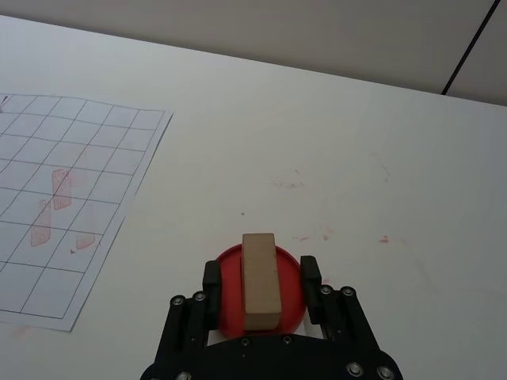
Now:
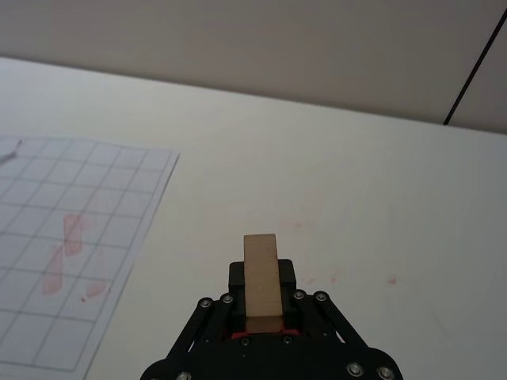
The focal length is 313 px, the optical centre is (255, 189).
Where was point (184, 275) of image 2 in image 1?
[176, 230]
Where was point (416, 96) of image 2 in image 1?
[415, 64]
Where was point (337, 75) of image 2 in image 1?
[335, 40]
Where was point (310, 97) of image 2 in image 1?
[308, 63]
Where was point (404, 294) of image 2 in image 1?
[395, 253]
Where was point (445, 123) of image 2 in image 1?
[443, 93]
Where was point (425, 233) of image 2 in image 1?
[417, 197]
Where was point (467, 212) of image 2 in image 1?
[460, 178]
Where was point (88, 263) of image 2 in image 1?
[77, 217]
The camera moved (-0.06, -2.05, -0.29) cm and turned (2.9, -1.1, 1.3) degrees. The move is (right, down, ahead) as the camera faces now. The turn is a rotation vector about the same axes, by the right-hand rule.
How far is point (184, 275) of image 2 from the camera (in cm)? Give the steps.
Match in image 1: (176, 230)
Lens distortion: small
With the camera's turn undone = (176, 230) rotated by (-2.9, 1.1, -1.3) degrees = (183, 248)
Disparity in y = 248 - 275 = -27 px
Pixels from centre = 248 - 189 = 59 px
Depth = (focal length × move down - pixels from centre × move ahead) / disparity = (313 × (-2.05) - 59 × (-0.29)) / (-27) = (-641.65 - (-17.11)) / (-27) = -624.54 / (-27) = 23.1 cm
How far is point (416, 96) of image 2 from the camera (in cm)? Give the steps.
Match in image 1: (415, 64)
Lens distortion: small
With the camera's turn undone = (415, 64) rotated by (-2.9, 1.1, -1.3) degrees = (417, 77)
Disparity in y = 77 - 96 = -19 px
Pixels from centre = 77 - 189 = -112 px
Depth = (focal length × move down - pixels from centre × move ahead) / disparity = (313 × (-2.05) - (-112) × (-0.29)) / (-19) = (-641.65 - 32.48) / (-19) = -674.13 / (-19) = 35.5 cm
